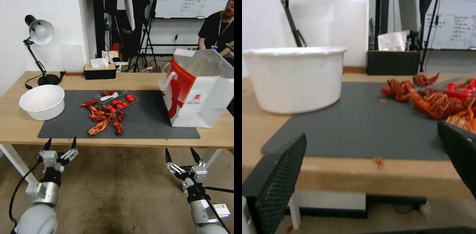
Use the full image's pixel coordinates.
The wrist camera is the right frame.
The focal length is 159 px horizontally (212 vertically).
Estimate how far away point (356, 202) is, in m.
1.070
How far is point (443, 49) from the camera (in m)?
2.427
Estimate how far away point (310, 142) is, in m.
0.234
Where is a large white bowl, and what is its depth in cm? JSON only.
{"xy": [296, 77], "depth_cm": 28.6}
